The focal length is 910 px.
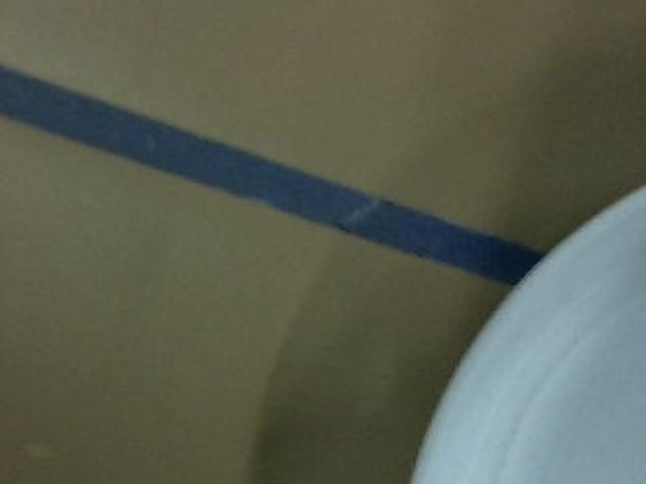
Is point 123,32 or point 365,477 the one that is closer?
point 123,32

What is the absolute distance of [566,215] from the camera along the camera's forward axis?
207mm

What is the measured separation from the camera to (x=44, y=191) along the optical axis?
192 mm

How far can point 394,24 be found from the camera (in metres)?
0.20

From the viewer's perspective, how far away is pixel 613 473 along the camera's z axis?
21.4 cm

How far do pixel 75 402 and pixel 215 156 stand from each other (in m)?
0.06

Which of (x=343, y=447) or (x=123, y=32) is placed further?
(x=343, y=447)

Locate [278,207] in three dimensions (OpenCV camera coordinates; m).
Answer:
(-0.010, -0.007, 0.199)

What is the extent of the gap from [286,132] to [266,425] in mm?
66

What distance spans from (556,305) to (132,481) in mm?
103

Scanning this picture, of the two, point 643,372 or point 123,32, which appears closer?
point 123,32

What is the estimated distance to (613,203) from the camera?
0.680 ft

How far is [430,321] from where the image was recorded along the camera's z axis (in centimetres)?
20.7

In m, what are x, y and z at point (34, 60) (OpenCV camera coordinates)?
(-0.058, -0.037, 0.188)

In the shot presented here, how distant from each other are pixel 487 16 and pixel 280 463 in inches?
4.32

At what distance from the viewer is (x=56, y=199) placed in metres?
0.19

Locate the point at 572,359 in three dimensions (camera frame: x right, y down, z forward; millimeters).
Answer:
(57, 27, 208)

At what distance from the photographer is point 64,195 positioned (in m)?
0.19

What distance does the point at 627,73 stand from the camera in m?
0.20

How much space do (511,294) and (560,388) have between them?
0.082ft

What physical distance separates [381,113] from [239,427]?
0.253 ft
